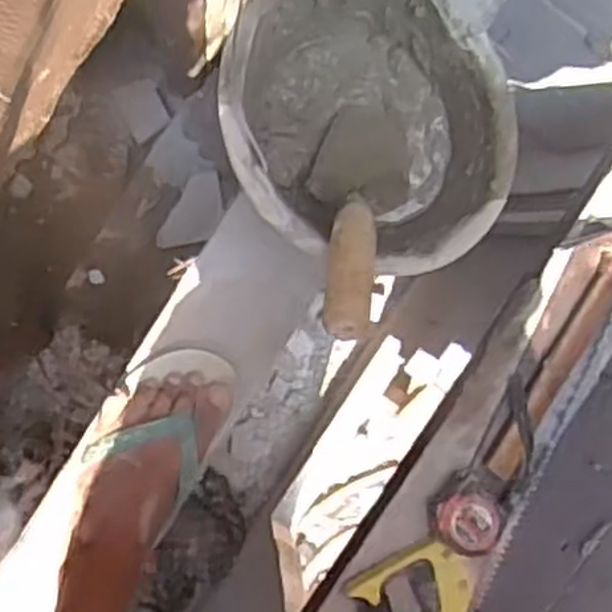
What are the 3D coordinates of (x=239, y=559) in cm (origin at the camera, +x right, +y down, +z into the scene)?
(-20.8, 78.9, 287.1)

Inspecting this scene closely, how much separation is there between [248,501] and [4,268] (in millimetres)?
1052

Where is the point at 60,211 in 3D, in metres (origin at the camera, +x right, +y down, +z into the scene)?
(-0.771, -0.297, 2.864)

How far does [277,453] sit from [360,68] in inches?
85.84

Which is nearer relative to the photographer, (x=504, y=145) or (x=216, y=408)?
(x=504, y=145)

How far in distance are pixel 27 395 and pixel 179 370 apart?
6.765ft

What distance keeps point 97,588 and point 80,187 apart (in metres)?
2.212

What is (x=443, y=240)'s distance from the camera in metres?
0.778

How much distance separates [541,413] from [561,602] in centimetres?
27.3

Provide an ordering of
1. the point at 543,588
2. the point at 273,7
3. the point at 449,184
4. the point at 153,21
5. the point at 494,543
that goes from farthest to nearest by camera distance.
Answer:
the point at 153,21 > the point at 543,588 > the point at 494,543 > the point at 449,184 > the point at 273,7

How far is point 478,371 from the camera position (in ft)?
3.162

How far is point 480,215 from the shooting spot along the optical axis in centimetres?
76.4

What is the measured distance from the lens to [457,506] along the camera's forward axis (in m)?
0.905

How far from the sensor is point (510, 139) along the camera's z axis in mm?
759

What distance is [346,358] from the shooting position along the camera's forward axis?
115.17 inches

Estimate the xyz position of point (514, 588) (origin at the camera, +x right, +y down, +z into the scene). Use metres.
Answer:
(0.269, 0.366, 1.215)

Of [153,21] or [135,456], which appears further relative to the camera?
[153,21]

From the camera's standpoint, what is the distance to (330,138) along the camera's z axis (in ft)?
2.770

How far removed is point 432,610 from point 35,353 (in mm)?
2124

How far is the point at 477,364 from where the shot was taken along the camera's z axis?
3.179ft

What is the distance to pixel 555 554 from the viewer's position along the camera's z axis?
117.5 cm

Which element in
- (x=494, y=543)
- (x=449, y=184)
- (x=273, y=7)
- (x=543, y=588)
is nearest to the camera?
(x=273, y=7)

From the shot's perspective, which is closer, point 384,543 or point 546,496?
point 384,543
